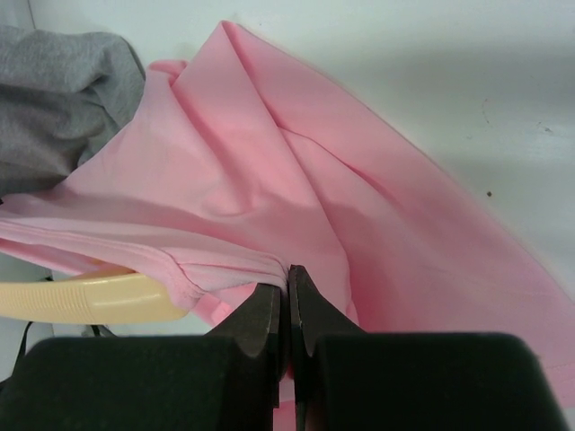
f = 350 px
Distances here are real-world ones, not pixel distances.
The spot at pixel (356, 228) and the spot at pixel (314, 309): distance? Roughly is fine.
11 centimetres
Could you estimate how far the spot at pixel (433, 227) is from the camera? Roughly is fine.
18 centimetres
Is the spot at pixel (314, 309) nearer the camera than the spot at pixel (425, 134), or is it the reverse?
the spot at pixel (314, 309)
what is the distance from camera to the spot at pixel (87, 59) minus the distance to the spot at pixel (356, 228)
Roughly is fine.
15 centimetres
